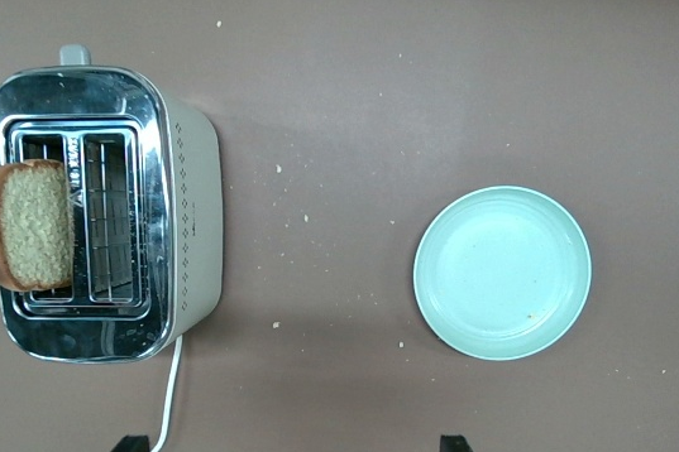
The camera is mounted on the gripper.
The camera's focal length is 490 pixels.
Need to move the gripper away from the toaster — which way sideways should it go?
right
one word, left or right: which side of the bread slice is the toaster on in the picture?
right
Can you tell me whether moving the gripper 170 millimeters forward would bring its fingertips beyond the toaster?
No.
